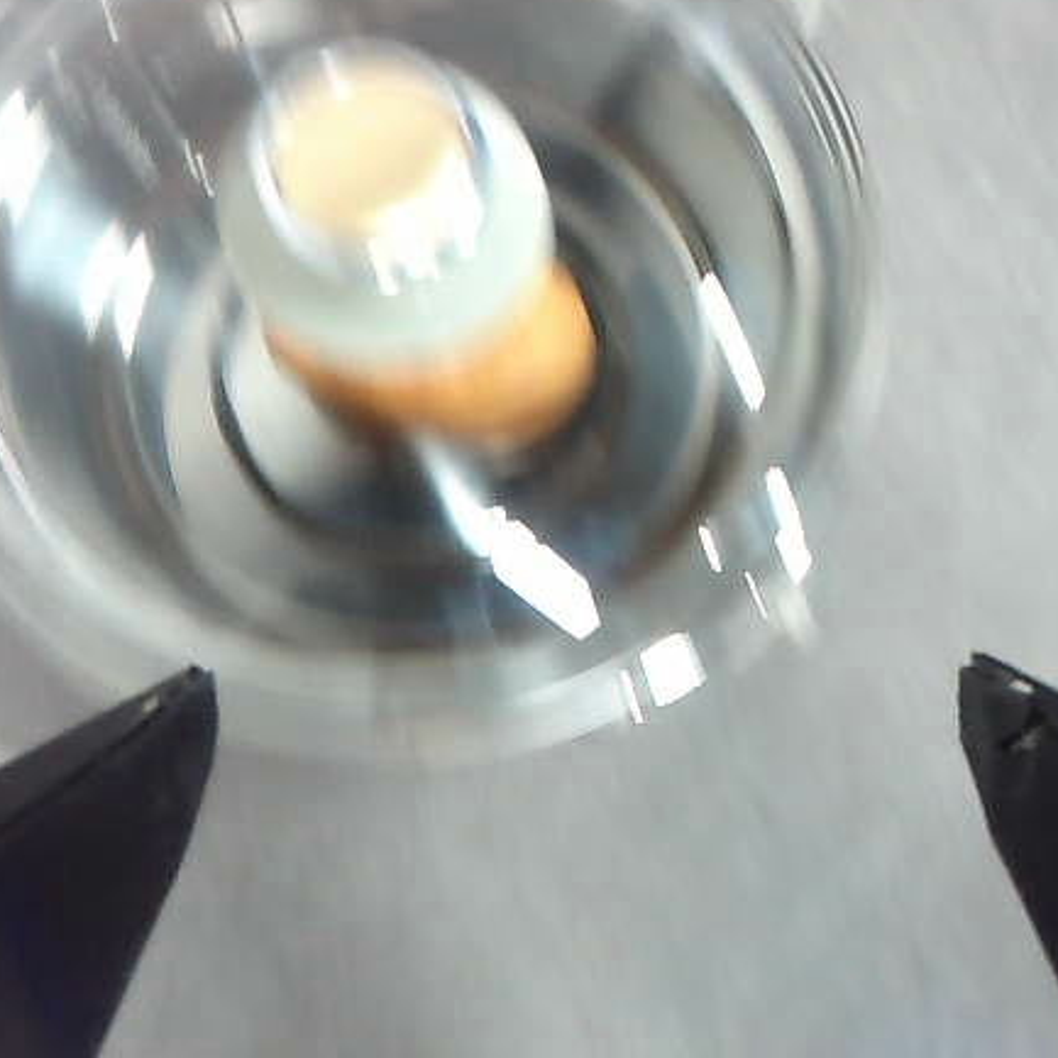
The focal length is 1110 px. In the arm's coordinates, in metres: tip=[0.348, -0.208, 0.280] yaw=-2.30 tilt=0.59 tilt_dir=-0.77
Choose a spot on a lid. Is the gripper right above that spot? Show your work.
Lid: at (384, 592)
Going straight down, the gripper lands at: (575, 714)
Error right in the image ≈ -0.059 m
Error up in the image ≈ 0.039 m
Image right, in the arm's axes = (cos(yaw), sin(yaw)) = (cos(-2.30), sin(-2.30)) = (-0.666, -0.746)
Image up, in the arm's axes = (-sin(yaw), cos(yaw)) = (0.746, -0.666)
Move = error right · image right + error up · image up = -0.059 · (-0.666, -0.746) + 0.039 · (0.746, -0.666) = (0.068, 0.018) m
Goal = tip + move = (0.348, -0.208) + (0.068, 0.018) = (0.416, -0.190) m
Distance to move = √(0.068² + 0.018²) = 0.070 m
Lined up (within 0.02 m)? 0.070 ≥ 0.02, so no
